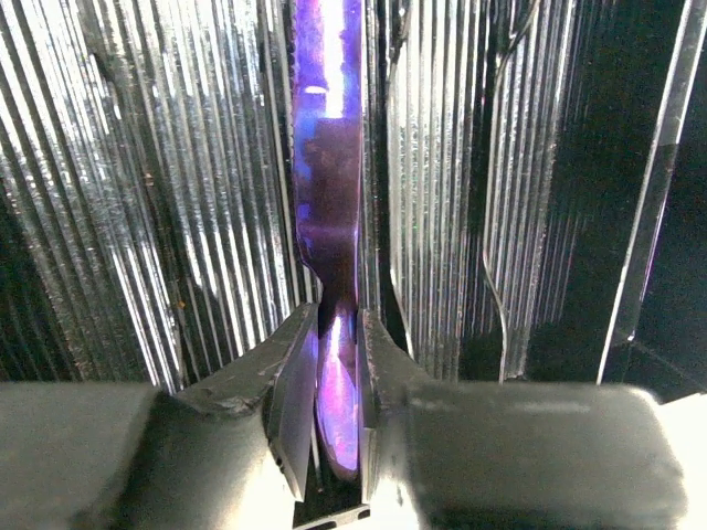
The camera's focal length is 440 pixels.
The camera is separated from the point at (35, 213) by 5.5 inches.
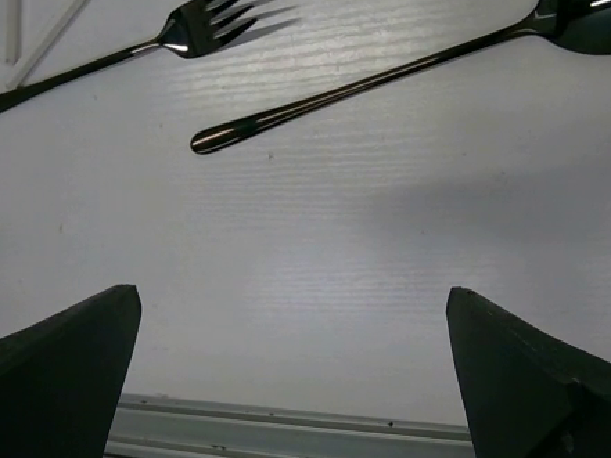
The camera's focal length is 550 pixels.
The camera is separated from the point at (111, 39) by 10.3 inches.
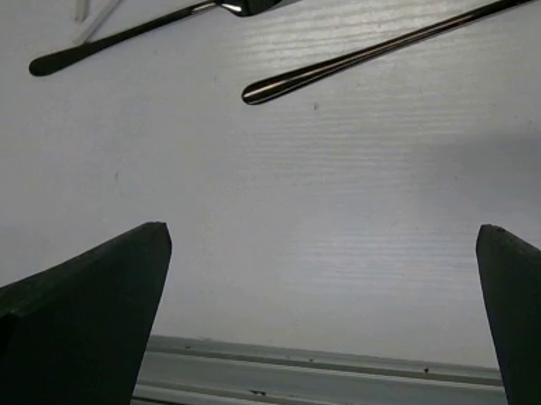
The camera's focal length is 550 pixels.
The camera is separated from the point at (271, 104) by 10.9 inches.
